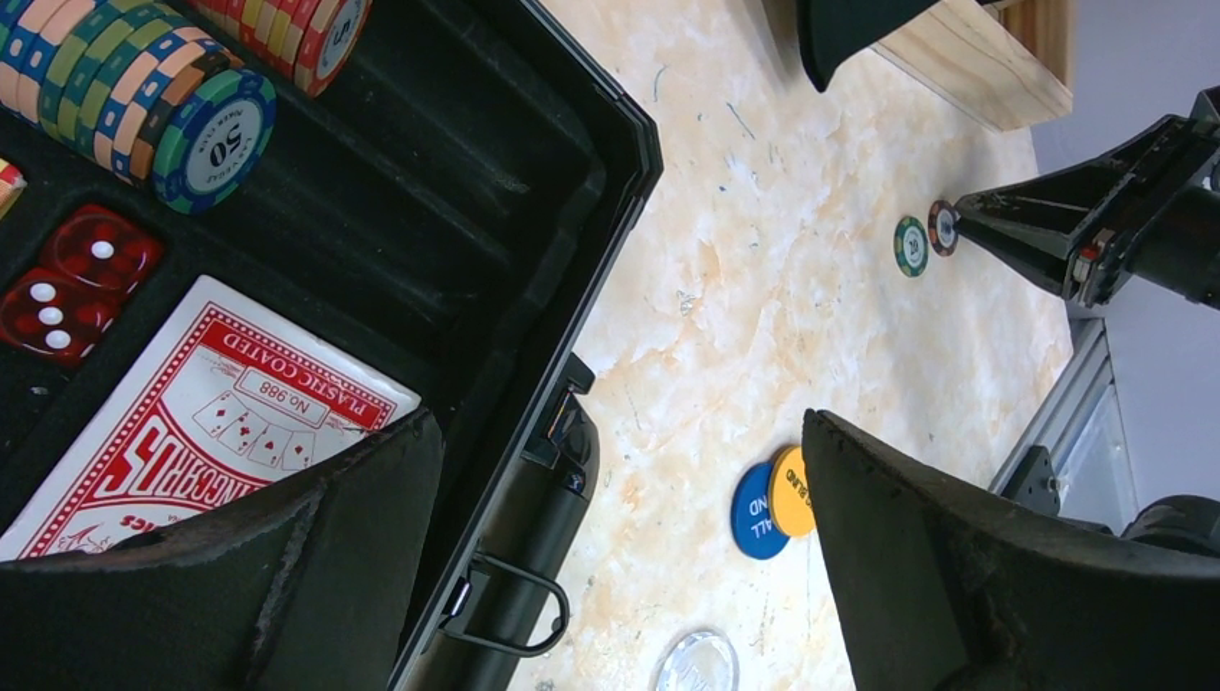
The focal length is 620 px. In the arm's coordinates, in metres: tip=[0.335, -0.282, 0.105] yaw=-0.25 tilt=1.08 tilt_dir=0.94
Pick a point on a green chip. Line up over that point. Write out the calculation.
Green chip: pixel (908, 236)
Spot straight below the gripper: (541, 421)
Gap right in the image ≈ 0.302 m
Gap up in the image ≈ 0.114 m
Image right, in the arm's axes = (cos(yaw), sin(yaw)) = (cos(-0.25), sin(-0.25)) = (0.969, -0.247)
Image up, in the arm's axes = (-sin(yaw), cos(yaw)) = (0.247, 0.969)
Move = gap right × image right + gap up × image up = 0.302 × (0.969, -0.247) + 0.114 × (0.247, 0.969) = (0.321, 0.036) m
Goal = tip + move = (0.335, -0.282) + (0.321, 0.036) = (0.656, -0.246) m
Length of the move = √(0.321² + 0.036²) = 0.323 m
Lined up already (within 0.02 m)? 0.323 ≥ 0.02, so no
